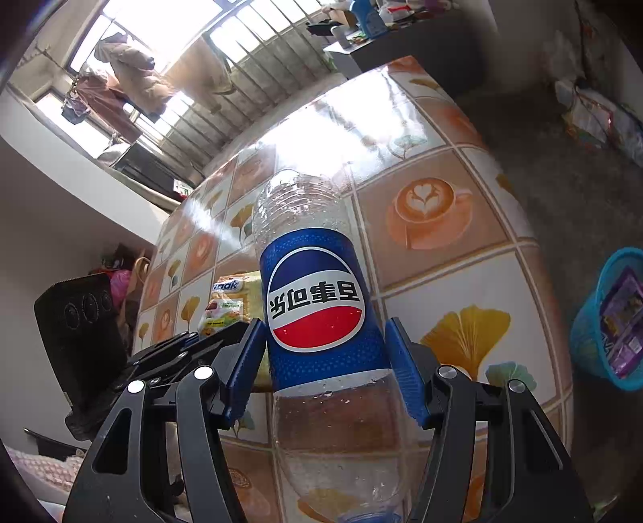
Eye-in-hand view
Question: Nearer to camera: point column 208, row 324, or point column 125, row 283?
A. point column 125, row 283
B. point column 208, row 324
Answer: B

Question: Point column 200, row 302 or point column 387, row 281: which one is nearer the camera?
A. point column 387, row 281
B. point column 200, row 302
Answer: A

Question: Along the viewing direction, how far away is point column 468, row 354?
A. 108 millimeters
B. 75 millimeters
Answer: A

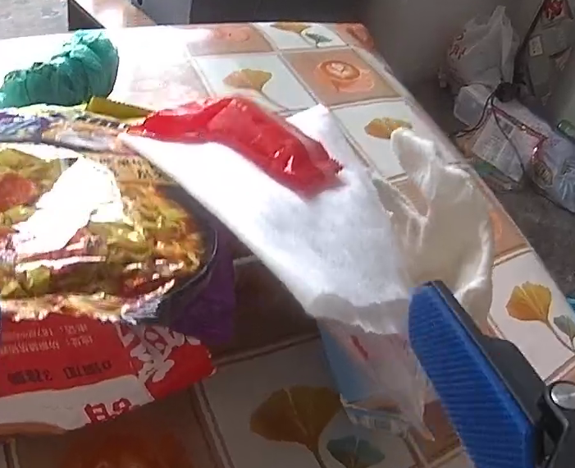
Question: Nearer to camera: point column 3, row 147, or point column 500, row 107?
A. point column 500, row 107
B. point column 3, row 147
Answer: B

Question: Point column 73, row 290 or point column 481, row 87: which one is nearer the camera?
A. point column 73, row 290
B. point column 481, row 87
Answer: A

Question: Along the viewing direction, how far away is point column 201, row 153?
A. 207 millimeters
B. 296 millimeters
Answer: A

